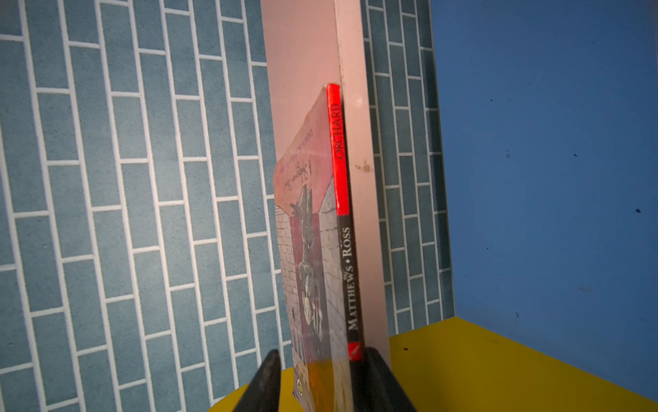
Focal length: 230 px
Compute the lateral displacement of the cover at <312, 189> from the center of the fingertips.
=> 0.5 cm left
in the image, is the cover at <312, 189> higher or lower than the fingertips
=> higher
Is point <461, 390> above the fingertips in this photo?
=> no
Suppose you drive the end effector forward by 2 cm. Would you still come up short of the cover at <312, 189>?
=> yes
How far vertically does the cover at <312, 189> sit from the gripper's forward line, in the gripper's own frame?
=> 4.9 cm up
